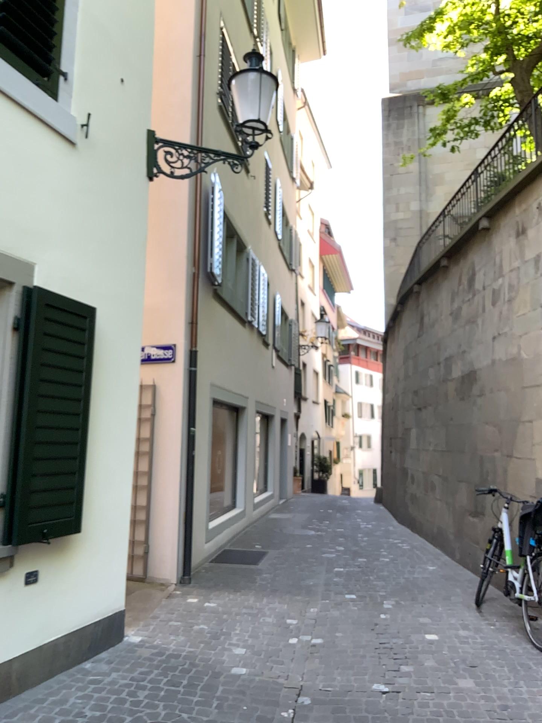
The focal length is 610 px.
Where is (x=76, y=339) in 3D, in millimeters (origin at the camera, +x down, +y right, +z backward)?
(-135, -1285, -3986)

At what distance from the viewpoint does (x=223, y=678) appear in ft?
13.0

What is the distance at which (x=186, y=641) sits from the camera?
4609mm

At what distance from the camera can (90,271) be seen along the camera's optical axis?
4355mm

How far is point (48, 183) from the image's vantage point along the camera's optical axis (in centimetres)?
392

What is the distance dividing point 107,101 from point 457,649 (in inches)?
190

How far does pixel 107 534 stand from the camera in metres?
4.50

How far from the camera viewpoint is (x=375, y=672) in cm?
409

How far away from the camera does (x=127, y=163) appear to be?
16.3 ft

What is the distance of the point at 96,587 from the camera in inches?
171

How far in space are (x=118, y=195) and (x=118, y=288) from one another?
2.45 feet

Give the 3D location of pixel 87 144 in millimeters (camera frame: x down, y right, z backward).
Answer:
(-1539, -1320, -4344)

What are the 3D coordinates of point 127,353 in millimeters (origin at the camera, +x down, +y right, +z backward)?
(-50, -1144, -4789)

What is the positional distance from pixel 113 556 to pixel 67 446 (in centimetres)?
113

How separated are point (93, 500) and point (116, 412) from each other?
0.66m

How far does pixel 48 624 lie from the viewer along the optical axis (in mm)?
3850
